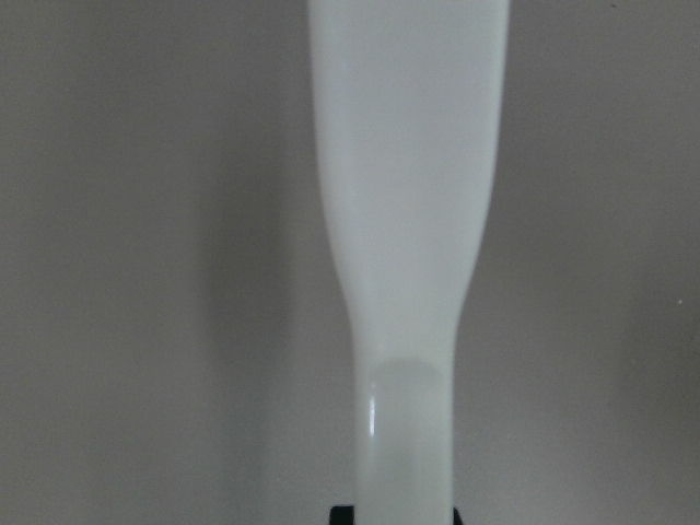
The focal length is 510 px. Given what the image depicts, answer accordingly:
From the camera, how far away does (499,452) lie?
369 millimetres

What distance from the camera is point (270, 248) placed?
329 millimetres

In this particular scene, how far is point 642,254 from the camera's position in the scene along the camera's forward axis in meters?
0.34

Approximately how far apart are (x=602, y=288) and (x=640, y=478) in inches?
6.20

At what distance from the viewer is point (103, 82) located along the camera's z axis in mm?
302

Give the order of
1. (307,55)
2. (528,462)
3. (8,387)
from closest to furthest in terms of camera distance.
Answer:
(307,55), (8,387), (528,462)

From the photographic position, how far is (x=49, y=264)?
0.32m

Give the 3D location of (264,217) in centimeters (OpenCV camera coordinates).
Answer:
(-5.6, -2.8, 32.4)

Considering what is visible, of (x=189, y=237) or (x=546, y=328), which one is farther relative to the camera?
(x=546, y=328)

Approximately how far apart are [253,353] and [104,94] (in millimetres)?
187

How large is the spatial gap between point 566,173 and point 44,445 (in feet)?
1.31

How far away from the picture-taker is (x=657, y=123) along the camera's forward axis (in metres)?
0.33

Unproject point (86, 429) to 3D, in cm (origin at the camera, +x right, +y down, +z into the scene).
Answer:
(-18.3, 11.6, 34.9)

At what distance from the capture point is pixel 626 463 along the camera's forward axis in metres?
0.38

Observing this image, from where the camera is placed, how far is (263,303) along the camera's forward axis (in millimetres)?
336

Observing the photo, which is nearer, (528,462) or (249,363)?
(249,363)

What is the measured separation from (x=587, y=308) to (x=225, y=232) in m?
0.25

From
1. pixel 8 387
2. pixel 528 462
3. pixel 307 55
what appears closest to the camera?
pixel 307 55

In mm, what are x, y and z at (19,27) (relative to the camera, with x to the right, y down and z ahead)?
(-194, -136, 293)

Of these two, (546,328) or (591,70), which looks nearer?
(591,70)

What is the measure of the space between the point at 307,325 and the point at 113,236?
0.450ft

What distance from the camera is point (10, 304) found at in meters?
0.33

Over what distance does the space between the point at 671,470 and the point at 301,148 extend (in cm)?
36.4
